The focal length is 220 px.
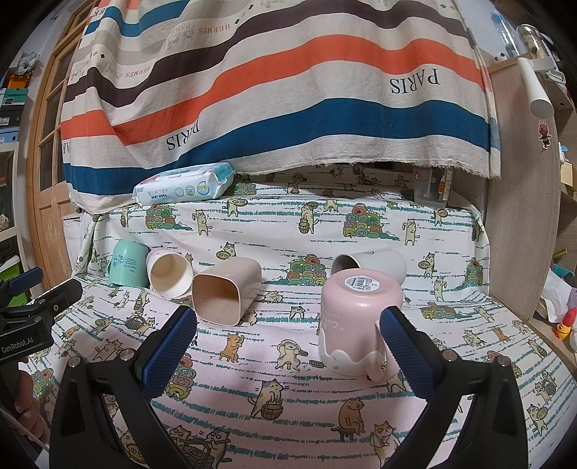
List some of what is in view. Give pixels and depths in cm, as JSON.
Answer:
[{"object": "pink cup", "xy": [358, 319], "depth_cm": 17.8}]

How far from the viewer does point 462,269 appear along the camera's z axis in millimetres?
367

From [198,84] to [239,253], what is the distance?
40.8 centimetres

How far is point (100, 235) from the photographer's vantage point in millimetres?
392

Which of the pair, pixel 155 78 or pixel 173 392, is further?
pixel 155 78

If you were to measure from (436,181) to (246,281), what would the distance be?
1.244 ft

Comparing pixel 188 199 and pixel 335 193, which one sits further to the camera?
pixel 335 193

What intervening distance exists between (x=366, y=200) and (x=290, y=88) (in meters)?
0.255

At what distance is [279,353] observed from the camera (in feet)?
0.744

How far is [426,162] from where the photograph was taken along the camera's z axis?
315 millimetres

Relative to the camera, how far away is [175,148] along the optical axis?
454 mm

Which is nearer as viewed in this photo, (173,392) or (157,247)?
(173,392)

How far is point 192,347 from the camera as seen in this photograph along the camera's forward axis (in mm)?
228

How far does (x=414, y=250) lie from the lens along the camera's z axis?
381mm

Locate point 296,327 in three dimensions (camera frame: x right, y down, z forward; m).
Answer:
(0.010, 0.110, 0.280)

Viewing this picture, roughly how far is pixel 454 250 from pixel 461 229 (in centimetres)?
4.8

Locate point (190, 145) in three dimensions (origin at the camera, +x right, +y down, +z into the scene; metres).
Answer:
(-0.228, -0.227, 0.440)

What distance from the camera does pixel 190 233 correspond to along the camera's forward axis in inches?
15.89
